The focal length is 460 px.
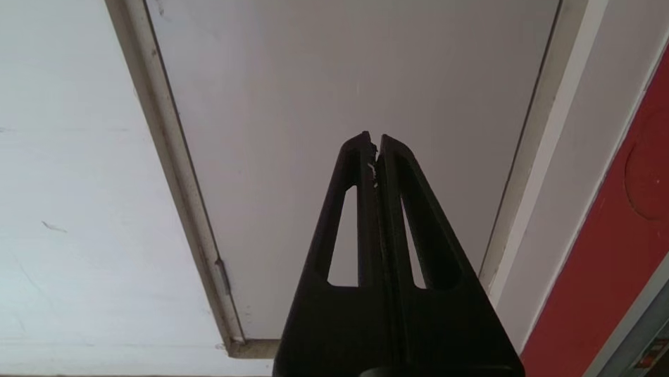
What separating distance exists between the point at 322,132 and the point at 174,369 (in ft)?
2.567

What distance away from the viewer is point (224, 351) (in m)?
1.059

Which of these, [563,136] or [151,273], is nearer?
[563,136]

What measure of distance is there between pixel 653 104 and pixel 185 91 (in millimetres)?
597

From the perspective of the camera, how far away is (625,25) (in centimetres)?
51.7

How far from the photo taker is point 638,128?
1.914ft

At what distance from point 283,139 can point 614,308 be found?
52.8 centimetres

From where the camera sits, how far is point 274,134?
0.674 meters

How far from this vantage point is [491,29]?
1.847 feet

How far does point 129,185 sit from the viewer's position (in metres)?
0.710

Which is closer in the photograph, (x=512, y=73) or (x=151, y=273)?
(x=512, y=73)

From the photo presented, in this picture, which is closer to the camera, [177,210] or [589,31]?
[589,31]

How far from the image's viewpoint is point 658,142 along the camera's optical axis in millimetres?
548

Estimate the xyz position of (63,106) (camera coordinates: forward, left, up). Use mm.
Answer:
(612, 365, 111)

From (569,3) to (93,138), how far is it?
2.134ft

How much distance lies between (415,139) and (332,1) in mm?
237

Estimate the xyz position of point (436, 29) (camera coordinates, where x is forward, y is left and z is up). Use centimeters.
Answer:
(56.2, -12.5, 19.8)

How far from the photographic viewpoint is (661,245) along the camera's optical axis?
1.809 ft

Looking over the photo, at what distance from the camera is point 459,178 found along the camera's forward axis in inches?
28.73

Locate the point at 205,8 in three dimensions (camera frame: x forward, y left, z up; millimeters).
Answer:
(546, 156, 218)

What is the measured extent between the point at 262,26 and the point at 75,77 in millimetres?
251
